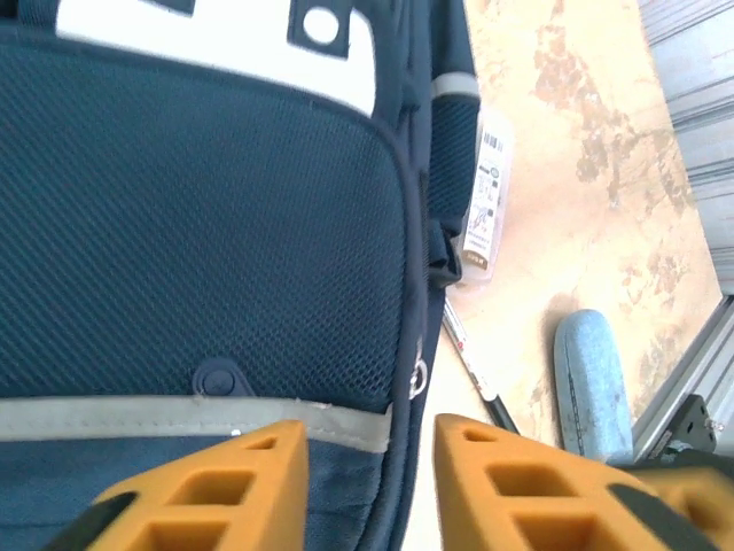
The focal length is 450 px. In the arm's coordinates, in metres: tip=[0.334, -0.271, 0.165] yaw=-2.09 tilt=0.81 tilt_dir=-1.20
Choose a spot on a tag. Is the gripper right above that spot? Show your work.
Tag: at (487, 195)
Spot straight below the gripper: (198, 379)
Offset right in the image ~ 0.181 m
Offset up in the image ~ 0.118 m
Image right, in the arm's axes = (cos(yaw), sin(yaw)) = (cos(-2.09), sin(-2.09)) = (-0.496, -0.868)
Image up, in the arm's axes = (-sin(yaw), cos(yaw)) = (0.868, -0.496)
Move = offset right * image right + offset up * image up = 0.181 * (-0.496, -0.868) + 0.118 * (0.868, -0.496) = (0.013, -0.216) m
New position = tip + move = (0.334, -0.271) + (0.013, -0.216) = (0.347, -0.487) m
Length of the move = sqrt(0.013**2 + (-0.216)**2) = 0.216 m
Lined up (within 0.02 m)? 0.216 >= 0.02, so no
